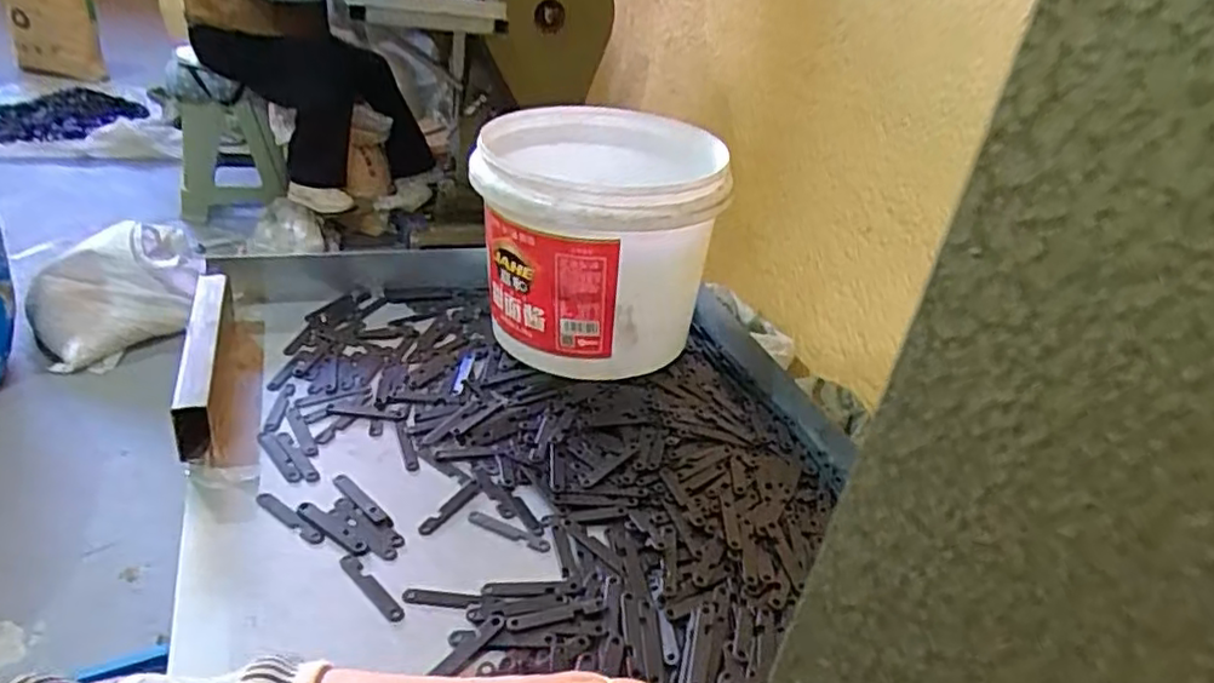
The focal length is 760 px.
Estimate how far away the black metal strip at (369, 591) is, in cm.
39.3
